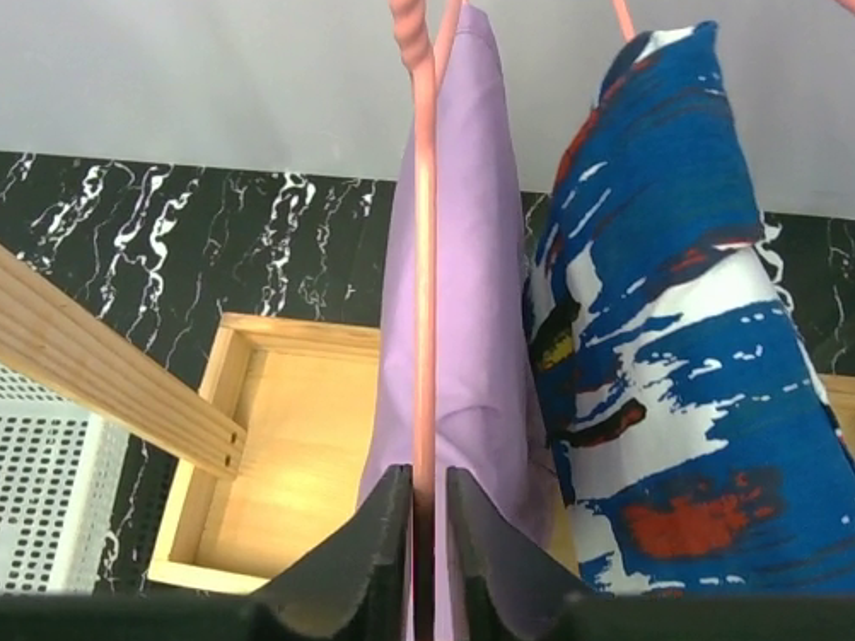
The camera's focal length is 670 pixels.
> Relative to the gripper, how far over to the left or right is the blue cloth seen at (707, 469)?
Just about 0.094 meters right.
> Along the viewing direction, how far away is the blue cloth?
The camera is 0.224 meters from the blue cloth.
